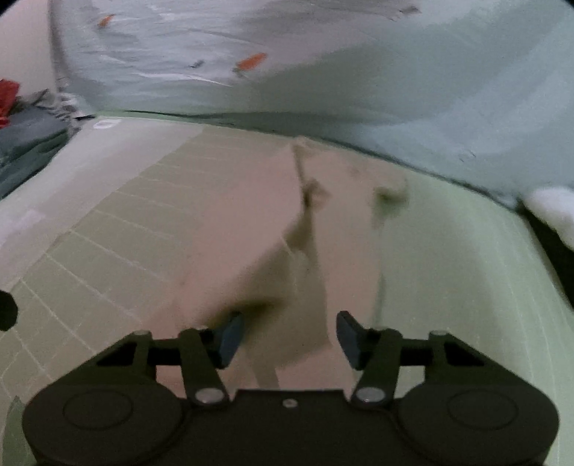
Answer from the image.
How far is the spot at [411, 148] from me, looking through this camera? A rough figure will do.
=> Approximately 46 cm
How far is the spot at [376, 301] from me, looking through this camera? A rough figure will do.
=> Approximately 23 cm
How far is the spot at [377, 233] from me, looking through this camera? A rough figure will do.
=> Approximately 31 cm
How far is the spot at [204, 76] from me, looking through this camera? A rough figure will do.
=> Approximately 48 cm
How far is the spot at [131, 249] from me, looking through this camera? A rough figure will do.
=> Approximately 25 cm
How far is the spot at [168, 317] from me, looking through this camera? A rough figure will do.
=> Approximately 20 cm
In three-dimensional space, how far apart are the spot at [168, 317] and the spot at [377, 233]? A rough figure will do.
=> Approximately 24 cm
